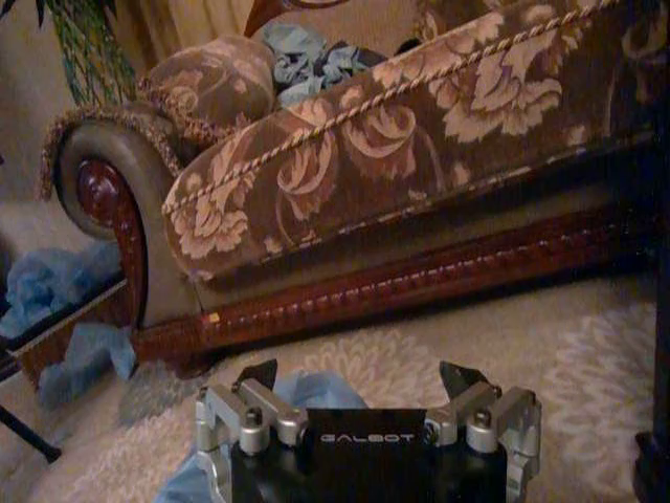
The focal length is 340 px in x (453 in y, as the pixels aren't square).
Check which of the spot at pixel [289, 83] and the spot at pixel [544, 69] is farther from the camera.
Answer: the spot at pixel [289, 83]
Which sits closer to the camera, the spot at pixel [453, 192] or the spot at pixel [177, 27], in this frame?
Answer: the spot at pixel [453, 192]
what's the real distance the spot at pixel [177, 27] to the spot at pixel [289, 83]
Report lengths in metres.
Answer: roughly 1.48 metres
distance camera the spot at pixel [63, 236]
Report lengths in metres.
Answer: roughly 2.11 metres
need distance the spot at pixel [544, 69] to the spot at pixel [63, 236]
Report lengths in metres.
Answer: roughly 2.58 metres
